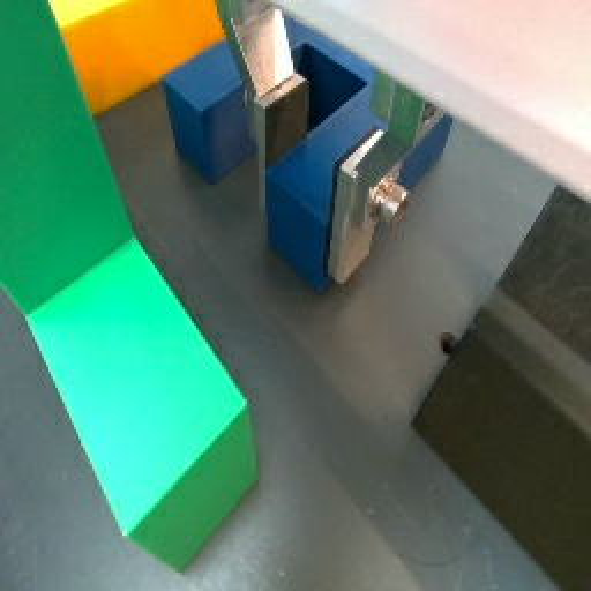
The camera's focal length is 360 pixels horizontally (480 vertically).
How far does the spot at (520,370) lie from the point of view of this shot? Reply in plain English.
Depth: 3.2 inches.

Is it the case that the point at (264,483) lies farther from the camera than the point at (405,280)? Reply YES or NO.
NO

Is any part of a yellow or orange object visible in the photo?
Yes, part of a yellow-orange object is visible in the top left.

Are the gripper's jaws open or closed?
Partly open, around a blue piece

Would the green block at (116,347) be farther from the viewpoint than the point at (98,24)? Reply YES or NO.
NO

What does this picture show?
A gripper with metal fingers straddles part of a blue block on a grey surface, with a green L-shaped block, a yellow-orange object and a dark object nearby.

